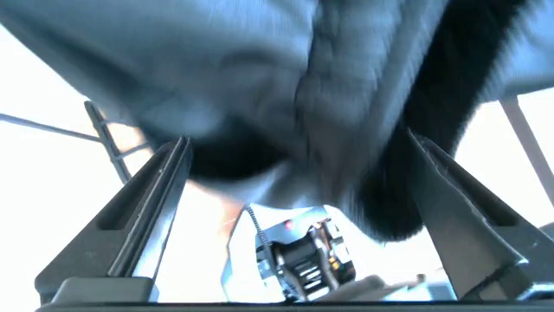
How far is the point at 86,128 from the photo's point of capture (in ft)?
3.982

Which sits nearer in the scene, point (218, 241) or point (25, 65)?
point (25, 65)

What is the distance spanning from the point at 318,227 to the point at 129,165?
84.4 centimetres

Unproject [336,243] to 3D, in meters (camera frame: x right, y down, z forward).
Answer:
(0.241, 0.334, 1.081)

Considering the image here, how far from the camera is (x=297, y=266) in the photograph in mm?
998

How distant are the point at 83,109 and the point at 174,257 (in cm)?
74.6

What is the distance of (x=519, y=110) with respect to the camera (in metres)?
1.298

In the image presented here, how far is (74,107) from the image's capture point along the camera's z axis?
1.212m

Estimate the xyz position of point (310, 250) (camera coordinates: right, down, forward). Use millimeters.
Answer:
(135, 339, 1025)

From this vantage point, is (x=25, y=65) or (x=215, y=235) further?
(x=215, y=235)

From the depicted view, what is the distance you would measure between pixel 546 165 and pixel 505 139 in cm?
18.6

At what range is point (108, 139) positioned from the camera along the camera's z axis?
1232 mm

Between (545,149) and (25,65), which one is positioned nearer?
(25,65)

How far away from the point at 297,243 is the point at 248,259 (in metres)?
0.186

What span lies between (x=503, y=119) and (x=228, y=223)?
1392mm

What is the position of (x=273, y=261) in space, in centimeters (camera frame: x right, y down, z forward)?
(0.1, 37.0, 100.1)

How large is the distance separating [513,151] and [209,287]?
1.520m

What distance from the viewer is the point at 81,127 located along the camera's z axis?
3.954 ft

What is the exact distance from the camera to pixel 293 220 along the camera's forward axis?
100.6 centimetres

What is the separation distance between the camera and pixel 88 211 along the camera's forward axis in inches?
44.59

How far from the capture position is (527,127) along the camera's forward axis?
4.207 ft
